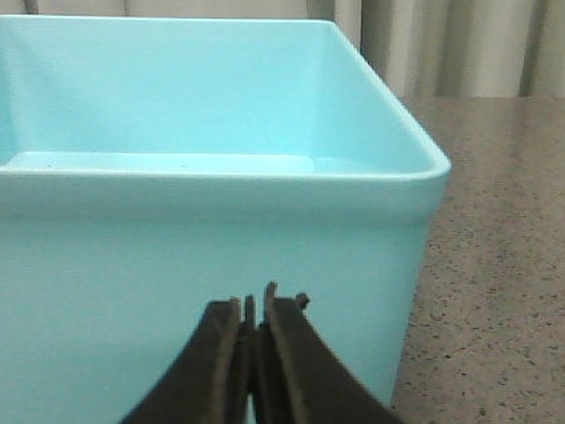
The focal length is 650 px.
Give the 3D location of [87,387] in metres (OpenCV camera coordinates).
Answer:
(-0.062, 0.055, 0.207)

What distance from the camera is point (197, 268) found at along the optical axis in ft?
0.61

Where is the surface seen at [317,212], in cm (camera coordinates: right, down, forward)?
(0.9, 0.0, 17.8)

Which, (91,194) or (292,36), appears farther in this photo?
(292,36)

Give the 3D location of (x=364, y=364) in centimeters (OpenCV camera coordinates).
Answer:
(2.5, 4.7, 20.8)

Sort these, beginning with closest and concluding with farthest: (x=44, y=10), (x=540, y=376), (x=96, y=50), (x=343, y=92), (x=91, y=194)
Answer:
(x=91, y=194) → (x=540, y=376) → (x=343, y=92) → (x=96, y=50) → (x=44, y=10)

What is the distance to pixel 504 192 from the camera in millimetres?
444

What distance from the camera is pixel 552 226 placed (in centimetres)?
39.7

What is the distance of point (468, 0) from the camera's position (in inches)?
26.77

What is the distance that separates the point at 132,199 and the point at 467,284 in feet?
0.68

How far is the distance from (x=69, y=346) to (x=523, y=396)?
0.544 ft

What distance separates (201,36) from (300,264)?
0.30 metres

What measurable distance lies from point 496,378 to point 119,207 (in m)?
0.17

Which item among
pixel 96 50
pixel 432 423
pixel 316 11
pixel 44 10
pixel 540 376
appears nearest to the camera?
pixel 432 423

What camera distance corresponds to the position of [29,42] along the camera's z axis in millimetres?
448

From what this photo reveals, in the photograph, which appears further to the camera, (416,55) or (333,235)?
(416,55)

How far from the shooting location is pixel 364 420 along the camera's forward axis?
75 mm

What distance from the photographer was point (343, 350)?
204 millimetres

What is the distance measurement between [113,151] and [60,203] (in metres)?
0.32

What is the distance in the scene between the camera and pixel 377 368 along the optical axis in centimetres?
20.9

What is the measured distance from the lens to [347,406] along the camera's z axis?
79mm

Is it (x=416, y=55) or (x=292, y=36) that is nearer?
(x=292, y=36)

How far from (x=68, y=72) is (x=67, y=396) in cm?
30.5
